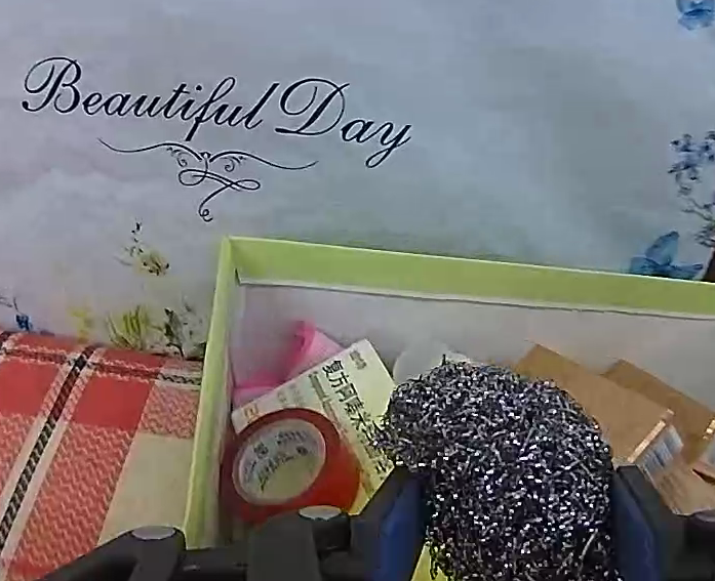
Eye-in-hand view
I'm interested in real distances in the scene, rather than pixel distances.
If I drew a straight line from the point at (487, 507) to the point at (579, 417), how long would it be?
2.9 cm
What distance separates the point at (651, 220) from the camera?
33.0 cm
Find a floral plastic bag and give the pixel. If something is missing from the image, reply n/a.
n/a
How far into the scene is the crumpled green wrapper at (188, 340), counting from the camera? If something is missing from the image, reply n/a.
n/a
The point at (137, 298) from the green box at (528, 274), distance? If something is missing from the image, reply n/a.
19.2 cm
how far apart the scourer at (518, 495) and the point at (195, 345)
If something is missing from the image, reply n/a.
27.7 cm
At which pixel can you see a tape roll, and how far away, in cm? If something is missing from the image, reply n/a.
(286, 464), 25.8 cm
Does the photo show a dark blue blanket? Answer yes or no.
no
